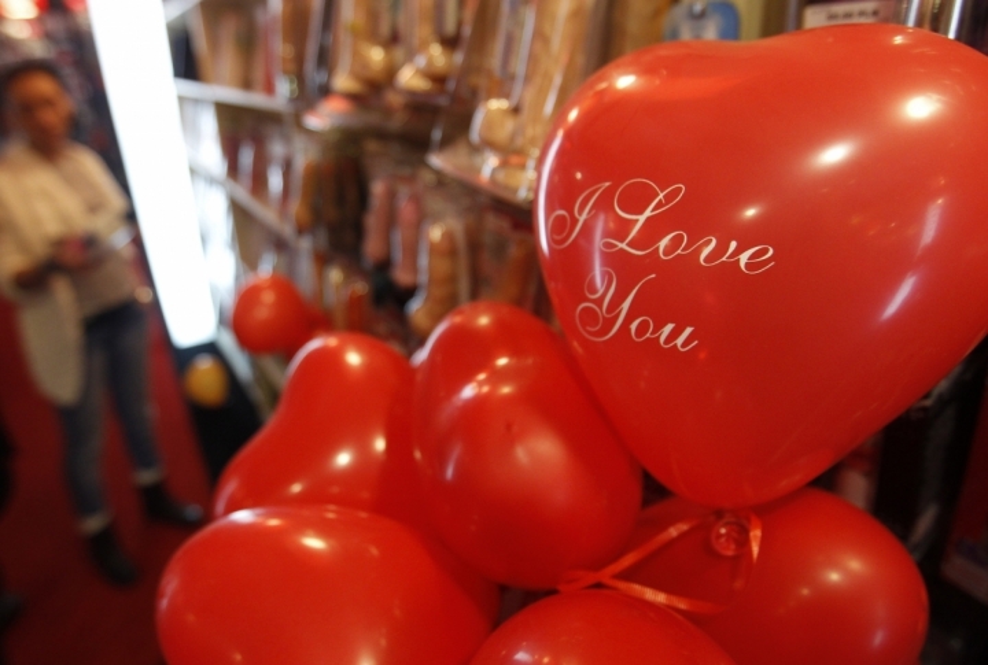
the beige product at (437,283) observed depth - 1.25 m
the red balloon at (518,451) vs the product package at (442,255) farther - the product package
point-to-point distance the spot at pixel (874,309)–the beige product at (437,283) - 0.80 m
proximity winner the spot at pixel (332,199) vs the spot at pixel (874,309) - the spot at pixel (874,309)
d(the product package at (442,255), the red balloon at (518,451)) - 0.64 m
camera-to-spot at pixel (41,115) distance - 1.64 m
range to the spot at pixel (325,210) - 1.70 m
